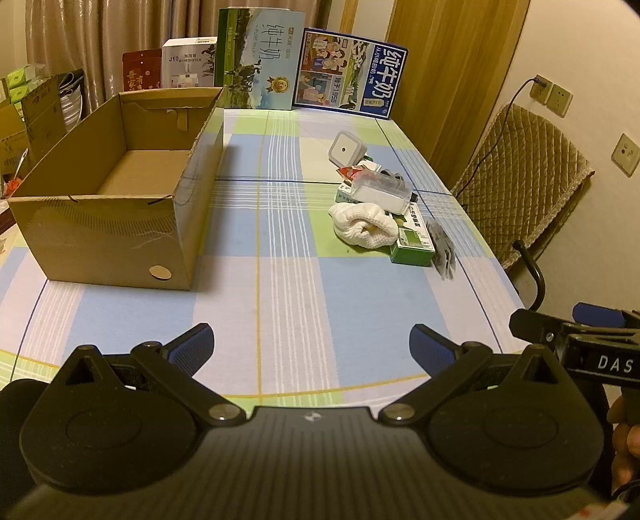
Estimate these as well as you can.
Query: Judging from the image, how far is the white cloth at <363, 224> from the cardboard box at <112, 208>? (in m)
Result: Roughly 0.300 m.
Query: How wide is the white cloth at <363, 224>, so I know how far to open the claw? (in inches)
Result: Roughly 2.4 in.
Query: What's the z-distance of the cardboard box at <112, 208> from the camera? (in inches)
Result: Roughly 8.6 in.
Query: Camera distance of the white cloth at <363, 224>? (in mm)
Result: Roughly 392 mm.
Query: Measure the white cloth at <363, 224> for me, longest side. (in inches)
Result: Roughly 3.4 in.
